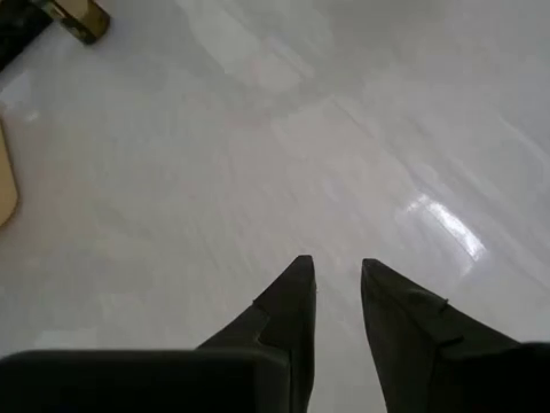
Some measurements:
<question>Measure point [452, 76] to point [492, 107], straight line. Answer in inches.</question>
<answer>1.6</answer>
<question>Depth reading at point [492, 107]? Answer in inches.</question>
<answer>10.6</answer>
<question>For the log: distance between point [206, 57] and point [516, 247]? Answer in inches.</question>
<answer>13.3</answer>
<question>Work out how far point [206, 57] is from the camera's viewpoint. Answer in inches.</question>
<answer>15.5</answer>
